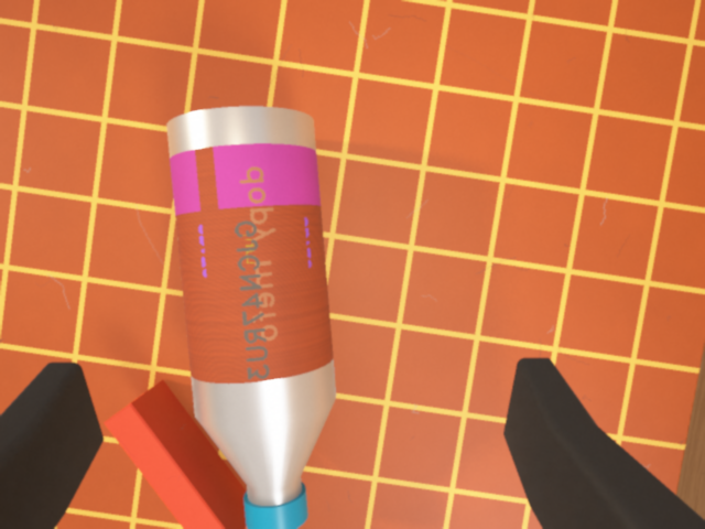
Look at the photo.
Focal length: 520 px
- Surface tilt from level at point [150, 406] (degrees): 90
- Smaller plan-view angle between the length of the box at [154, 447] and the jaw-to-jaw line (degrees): 55
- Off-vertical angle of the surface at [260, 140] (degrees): 68
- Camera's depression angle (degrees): 87
